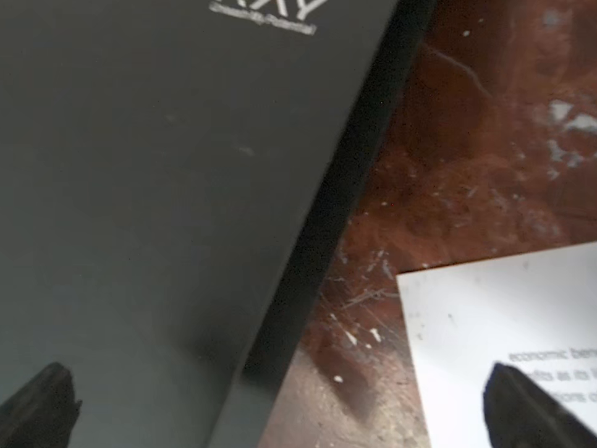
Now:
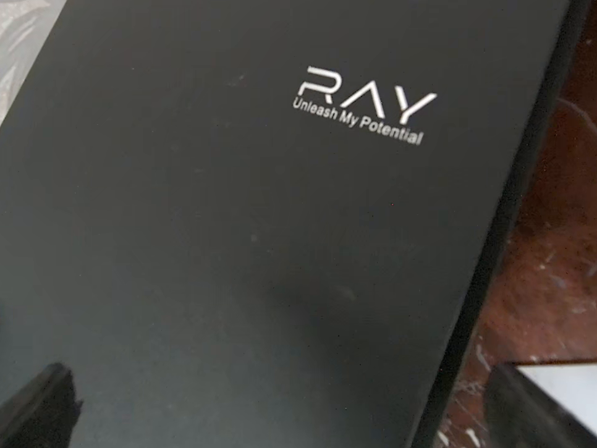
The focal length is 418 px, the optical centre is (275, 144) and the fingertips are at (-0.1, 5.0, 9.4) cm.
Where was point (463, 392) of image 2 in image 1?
[369, 298]
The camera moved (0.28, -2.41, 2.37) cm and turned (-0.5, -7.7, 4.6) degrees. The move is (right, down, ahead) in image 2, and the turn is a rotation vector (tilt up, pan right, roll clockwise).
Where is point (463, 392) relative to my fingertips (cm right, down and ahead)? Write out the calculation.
Match in image 1: (369, 298)
Lens distortion: small
With the camera's turn undone = (369, 298) rotated by (0.5, 7.7, -4.6) degrees = (442, 290)
Disparity in y = 290 - 392 = -102 px
Pixels from centre = 290 - 144 = 146 px
Depth = (focal length × move down - pixels from centre × move ahead) / disparity = (418 × (-2.41) - 146 × 2.37) / (-102) = (-1007.38 - 346.02) / (-102) = -1353.4 / (-102) = 13.3 cm
Right of the camera ≈ 6.0 cm
Down from the camera ≈ 7.4 cm
From the fingertips = (right, down, depth) - fingertips = (6.0, 7.4, 13.3) - (-0.1, 5.0, 9.4) = (6.1, 2.4, 3.9) cm
Between the fingers? no
